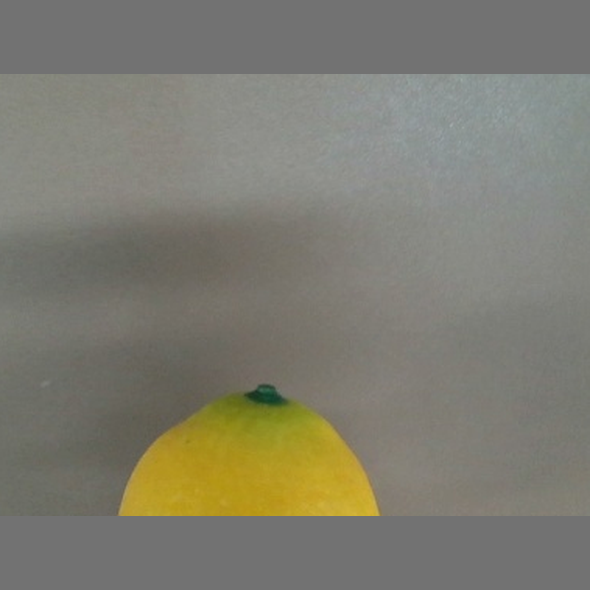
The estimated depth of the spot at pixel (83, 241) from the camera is twenty-five centimetres.
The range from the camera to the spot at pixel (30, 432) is twenty-seven centimetres.
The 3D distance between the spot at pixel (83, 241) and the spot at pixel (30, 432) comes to nine centimetres.
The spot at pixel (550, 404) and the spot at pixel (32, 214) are twenty-four centimetres apart.
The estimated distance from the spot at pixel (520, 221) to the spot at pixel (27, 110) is twenty centimetres.
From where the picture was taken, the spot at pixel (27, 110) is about twenty-four centimetres away.
